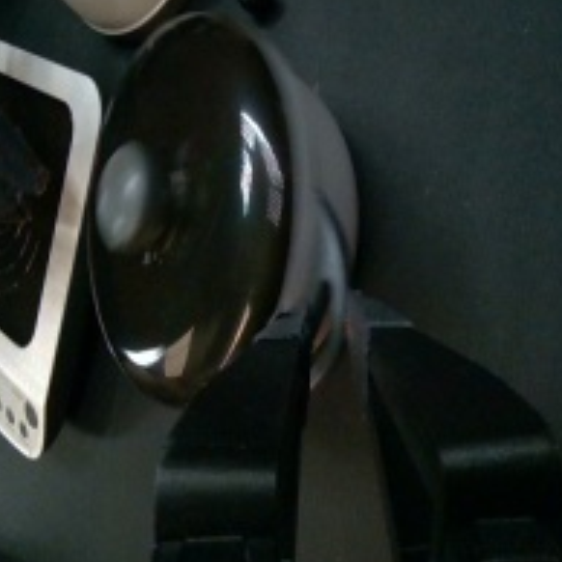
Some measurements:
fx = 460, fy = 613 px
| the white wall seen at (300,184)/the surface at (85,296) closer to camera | white wall not visible |
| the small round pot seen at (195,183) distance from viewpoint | 14.4 cm |
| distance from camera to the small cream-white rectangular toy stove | 27.0 cm |
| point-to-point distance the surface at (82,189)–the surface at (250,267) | 16.7 cm |
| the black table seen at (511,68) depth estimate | 17.7 cm |
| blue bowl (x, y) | blue bowl not found |
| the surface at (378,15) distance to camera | 20.8 cm |
